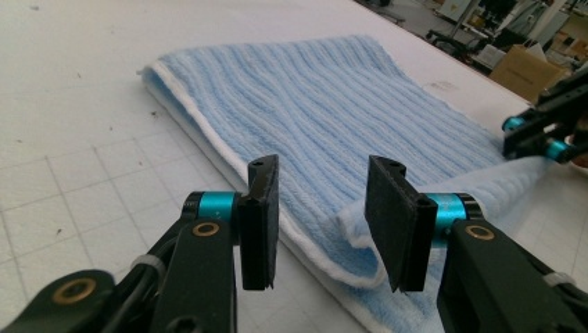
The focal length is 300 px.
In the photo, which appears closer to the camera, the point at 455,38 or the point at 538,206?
the point at 538,206

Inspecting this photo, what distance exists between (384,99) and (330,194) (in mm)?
156

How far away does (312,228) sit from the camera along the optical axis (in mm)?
146

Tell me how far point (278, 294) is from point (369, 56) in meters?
0.287

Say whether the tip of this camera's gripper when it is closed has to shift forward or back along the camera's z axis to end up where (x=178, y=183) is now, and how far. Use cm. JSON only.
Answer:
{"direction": "forward", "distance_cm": 4.0}

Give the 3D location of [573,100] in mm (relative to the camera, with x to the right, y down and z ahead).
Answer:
(234, -55, 251)

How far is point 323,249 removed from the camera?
137mm

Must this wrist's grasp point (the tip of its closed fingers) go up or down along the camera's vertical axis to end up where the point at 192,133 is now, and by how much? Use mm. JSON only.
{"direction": "up", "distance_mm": 27}

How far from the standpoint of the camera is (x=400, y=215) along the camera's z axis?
79mm

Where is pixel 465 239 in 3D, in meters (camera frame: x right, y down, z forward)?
(0.037, 0.016, 0.065)

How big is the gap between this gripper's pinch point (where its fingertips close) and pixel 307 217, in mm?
43

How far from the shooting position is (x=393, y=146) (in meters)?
0.238

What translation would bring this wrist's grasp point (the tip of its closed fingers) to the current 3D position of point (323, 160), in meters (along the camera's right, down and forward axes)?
(0.010, -0.012, 0.085)

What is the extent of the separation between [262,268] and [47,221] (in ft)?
0.338

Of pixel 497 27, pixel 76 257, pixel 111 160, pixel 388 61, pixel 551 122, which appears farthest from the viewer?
pixel 497 27

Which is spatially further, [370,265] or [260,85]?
[260,85]

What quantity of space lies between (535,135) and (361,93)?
152 millimetres

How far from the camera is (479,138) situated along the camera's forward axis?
0.285m

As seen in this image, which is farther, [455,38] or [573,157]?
[455,38]

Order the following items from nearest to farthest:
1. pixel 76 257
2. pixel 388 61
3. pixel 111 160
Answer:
pixel 76 257
pixel 111 160
pixel 388 61

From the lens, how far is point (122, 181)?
5.72 inches

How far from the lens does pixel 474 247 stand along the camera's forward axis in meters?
0.063

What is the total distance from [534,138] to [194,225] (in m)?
0.296

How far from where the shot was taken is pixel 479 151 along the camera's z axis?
0.265 m

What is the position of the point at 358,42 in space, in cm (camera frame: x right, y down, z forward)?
(7.1, -13.7, 33.1)

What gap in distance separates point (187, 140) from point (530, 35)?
3.866 metres

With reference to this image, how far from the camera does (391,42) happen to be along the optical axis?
18.31 inches
